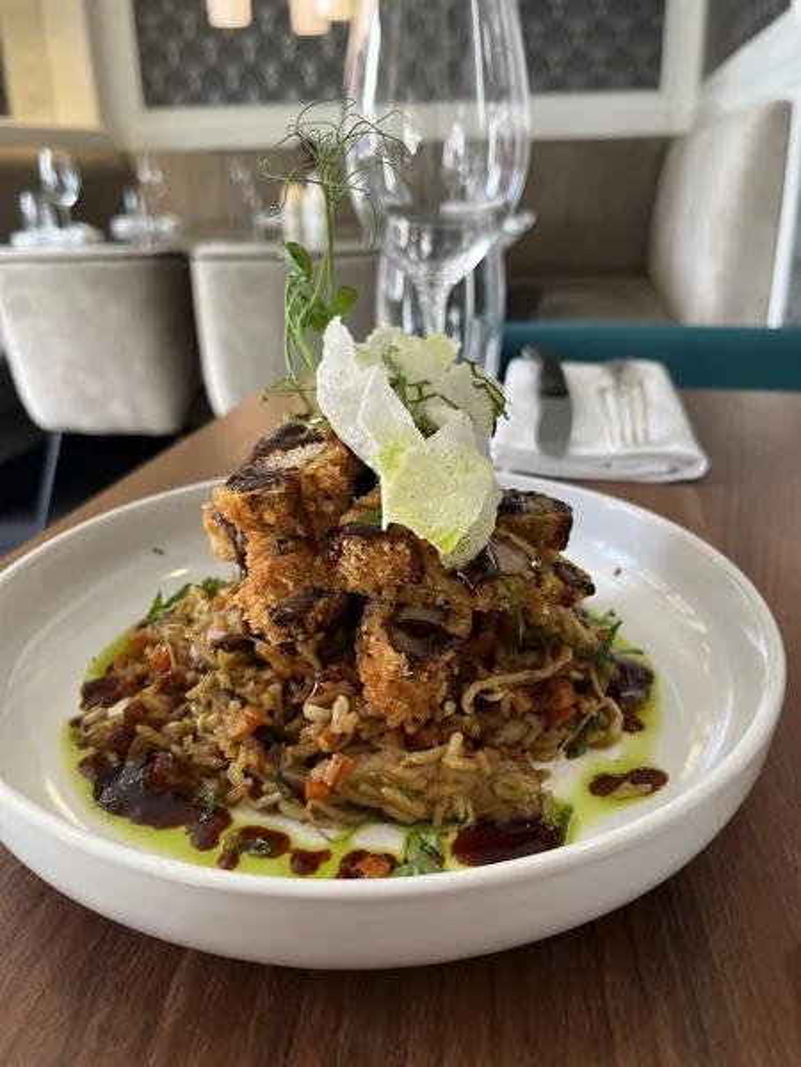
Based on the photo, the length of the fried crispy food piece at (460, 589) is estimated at 8 cm.
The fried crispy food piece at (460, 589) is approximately 3 cm in width.
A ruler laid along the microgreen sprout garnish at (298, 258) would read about 10 cm.
